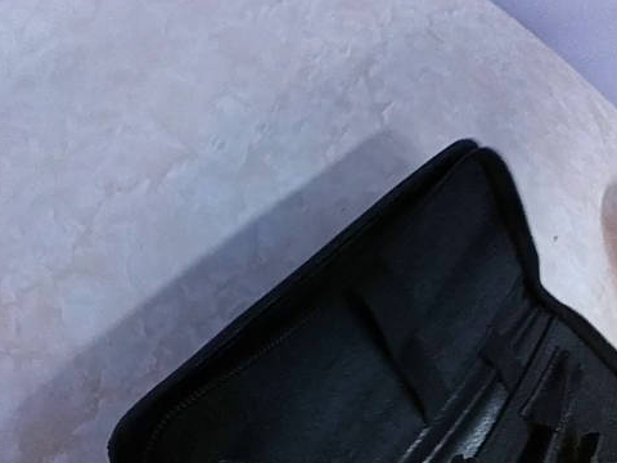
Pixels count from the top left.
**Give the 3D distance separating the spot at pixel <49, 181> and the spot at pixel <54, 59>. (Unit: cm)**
That's roughly 9.5 cm.

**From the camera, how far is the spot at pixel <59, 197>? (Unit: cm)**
Roughly 19.6 cm from the viewpoint.

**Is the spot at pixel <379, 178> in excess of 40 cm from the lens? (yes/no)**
no

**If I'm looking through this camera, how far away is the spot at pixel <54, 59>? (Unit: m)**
About 0.238 m from the camera.

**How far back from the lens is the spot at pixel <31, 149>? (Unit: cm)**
Roughly 20.3 cm.

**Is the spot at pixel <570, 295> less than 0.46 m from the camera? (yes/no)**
yes

